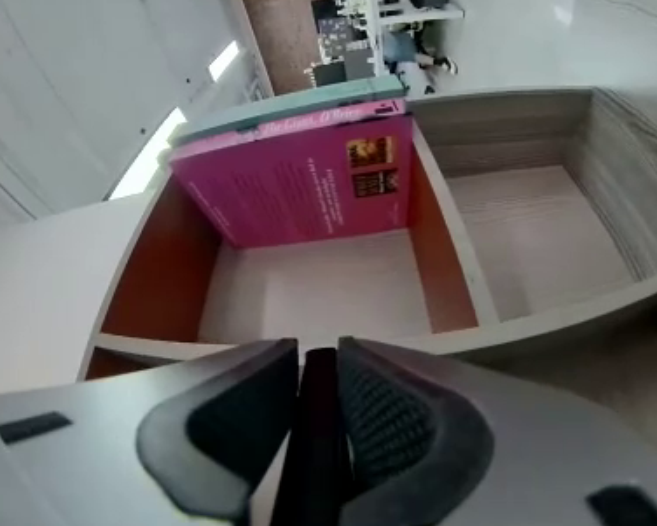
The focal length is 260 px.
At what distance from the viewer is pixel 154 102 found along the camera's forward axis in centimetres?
202.2

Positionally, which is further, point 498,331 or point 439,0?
point 439,0

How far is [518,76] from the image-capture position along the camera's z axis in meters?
1.207

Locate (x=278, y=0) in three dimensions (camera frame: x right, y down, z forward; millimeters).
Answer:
(-856, -4550, 3183)

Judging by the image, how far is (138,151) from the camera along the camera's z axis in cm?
148.8

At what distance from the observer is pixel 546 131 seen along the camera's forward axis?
0.277 meters

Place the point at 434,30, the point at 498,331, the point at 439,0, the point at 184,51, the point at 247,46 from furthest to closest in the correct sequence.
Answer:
the point at 247,46 → the point at 184,51 → the point at 434,30 → the point at 439,0 → the point at 498,331

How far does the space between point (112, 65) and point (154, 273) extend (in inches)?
102.78

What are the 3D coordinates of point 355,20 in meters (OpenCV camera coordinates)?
(0.239, -1.898, 1.541)

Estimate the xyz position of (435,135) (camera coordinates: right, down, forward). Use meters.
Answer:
(0.137, -0.155, 0.292)

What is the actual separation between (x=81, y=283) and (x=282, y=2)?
17.737 feet

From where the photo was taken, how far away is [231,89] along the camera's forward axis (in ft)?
11.583

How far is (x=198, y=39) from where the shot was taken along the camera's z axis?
2560 mm

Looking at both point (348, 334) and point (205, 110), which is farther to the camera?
point (205, 110)

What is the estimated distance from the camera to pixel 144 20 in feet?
5.251

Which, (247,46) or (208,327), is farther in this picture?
(247,46)

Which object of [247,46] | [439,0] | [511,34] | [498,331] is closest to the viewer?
[498,331]

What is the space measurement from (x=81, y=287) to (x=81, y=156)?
1.807 m

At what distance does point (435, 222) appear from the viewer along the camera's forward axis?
19.6 cm

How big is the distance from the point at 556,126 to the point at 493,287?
0.811 ft

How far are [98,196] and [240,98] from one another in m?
3.353

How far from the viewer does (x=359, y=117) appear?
0.200 meters

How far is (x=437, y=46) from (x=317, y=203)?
9.619 feet
